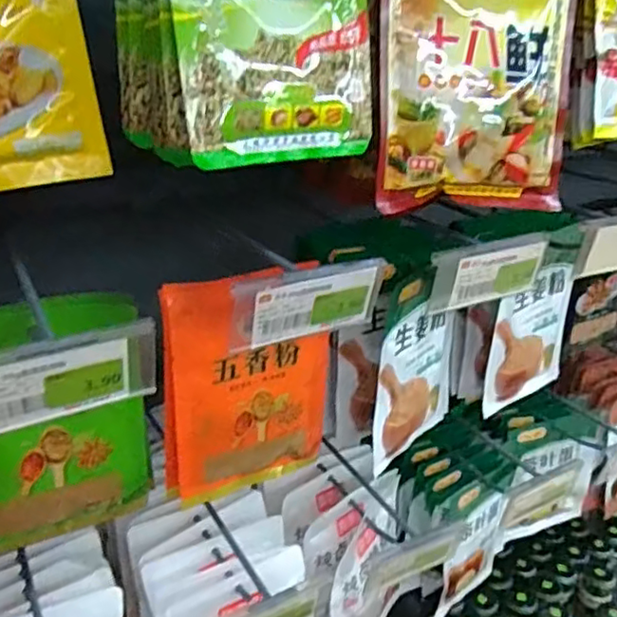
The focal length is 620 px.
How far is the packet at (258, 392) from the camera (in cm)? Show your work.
Edge pixels: (240, 274), (240, 487)
True span ≈ 15.5 cm
Span in the image = 487 - 274 = 213 px
Distance from the camera = focal length · true span / span in the image = 620 · 15.5 / 213 = 45.1 cm
